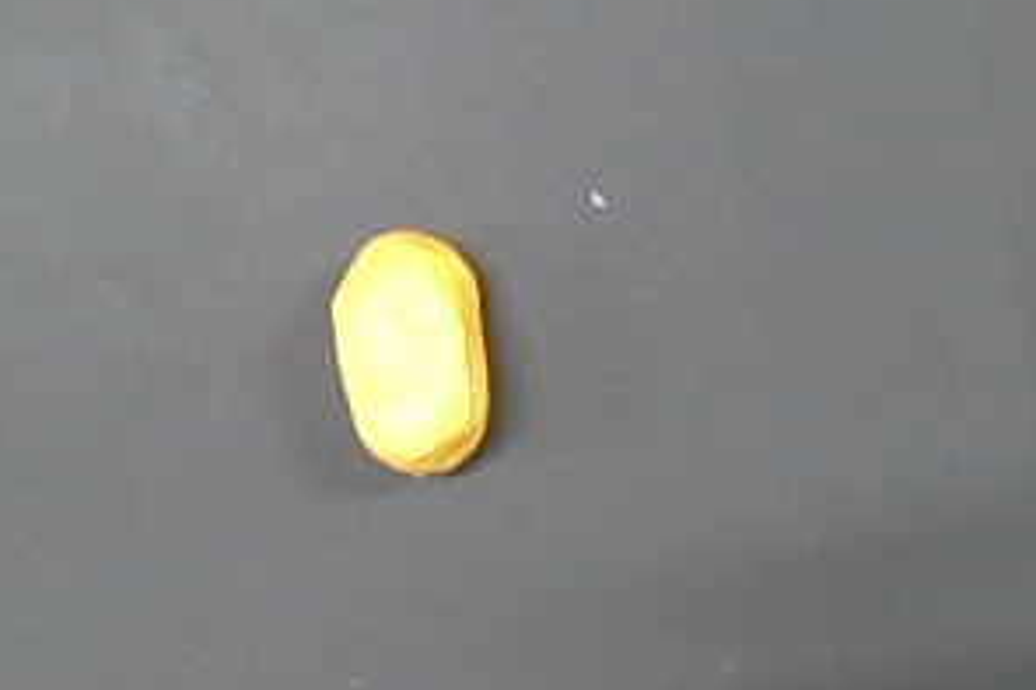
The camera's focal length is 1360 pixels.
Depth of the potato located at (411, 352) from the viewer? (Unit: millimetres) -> 504 millimetres.
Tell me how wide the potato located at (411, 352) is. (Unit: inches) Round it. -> 2 inches.
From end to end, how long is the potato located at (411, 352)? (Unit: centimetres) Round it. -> 9 centimetres.
